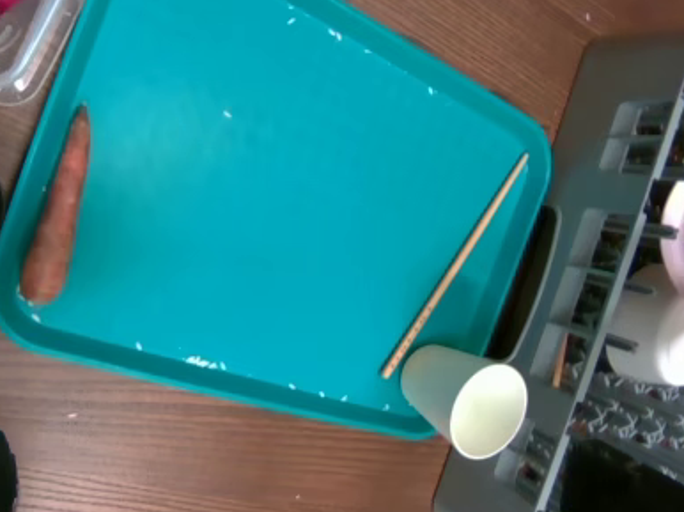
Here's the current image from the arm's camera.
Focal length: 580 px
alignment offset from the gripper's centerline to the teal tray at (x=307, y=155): 0.012 m right, 0.051 m down.
